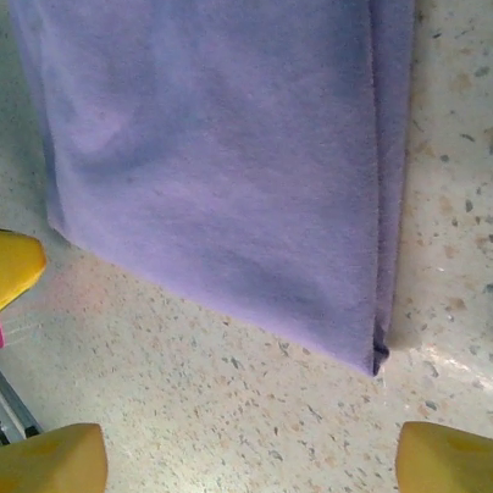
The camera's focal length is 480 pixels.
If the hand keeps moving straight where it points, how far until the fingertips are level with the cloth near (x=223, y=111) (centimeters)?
approximately 5.7 centimeters
